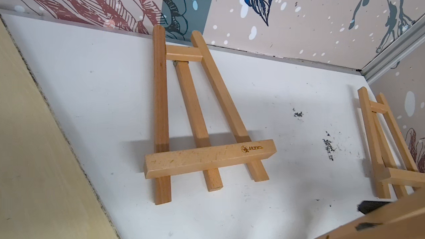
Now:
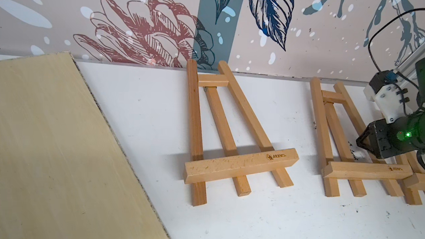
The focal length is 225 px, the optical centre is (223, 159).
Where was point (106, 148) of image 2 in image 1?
[42, 133]
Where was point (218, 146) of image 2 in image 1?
[188, 133]
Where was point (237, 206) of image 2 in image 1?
[206, 203]
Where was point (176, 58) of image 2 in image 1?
[140, 22]
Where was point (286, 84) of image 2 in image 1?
[266, 63]
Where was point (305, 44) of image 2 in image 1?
[290, 20]
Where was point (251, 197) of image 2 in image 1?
[223, 192]
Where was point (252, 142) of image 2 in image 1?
[227, 129]
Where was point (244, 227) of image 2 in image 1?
[213, 227]
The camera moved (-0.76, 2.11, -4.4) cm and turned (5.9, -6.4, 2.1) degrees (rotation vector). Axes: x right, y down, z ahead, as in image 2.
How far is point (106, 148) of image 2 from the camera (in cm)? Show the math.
Match in image 1: (42, 133)
Lens distortion: small
Without the rotation = (42, 133) rotated by (-5.9, 6.4, -2.1) degrees = (81, 163)
Shift in x = 81 − 106 = -25 px
Pixels from centre = 81 − 223 = -142 px
Depth = (focal length × move right − pixels from centre × move ahead) ÷ shift = (225 × (-0.76) − (-142) × (-4.4)) ÷ (-25) = (-171 − 624.8) ÷ (-25) = -795.8 ÷ (-25) = 31.8 cm
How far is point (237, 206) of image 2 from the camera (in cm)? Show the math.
Match in image 1: (206, 203)
Lens distortion: small
Without the rotation = (206, 203) rotated by (-5.9, 6.4, -2.1) degrees = (233, 228)
Shift in y = 228 − 206 = 22 px
Pixels from centre = 228 − 159 = 69 px
Depth = (focal length × move down − pixels from centre × move ahead) ÷ shift = (225 × 2.11 − 69 × (-4.4)) ÷ 22 = (474.75 − (-303.6)) ÷ 22 = 778.35 ÷ 22 = 35.4 cm
